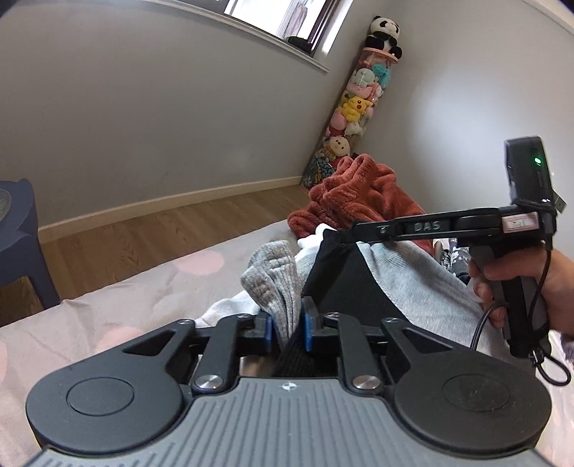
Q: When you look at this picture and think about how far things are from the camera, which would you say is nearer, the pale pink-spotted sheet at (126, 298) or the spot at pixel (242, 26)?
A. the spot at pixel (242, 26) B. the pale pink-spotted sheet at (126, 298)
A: B.
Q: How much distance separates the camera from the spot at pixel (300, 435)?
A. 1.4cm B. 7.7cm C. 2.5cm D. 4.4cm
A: D.
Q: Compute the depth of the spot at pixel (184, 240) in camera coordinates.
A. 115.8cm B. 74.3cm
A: A.
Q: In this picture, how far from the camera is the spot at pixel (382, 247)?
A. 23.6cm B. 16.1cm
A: A.
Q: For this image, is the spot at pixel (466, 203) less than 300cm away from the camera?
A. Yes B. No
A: A.
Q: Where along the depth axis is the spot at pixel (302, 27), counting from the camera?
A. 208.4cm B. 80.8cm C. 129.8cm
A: C.
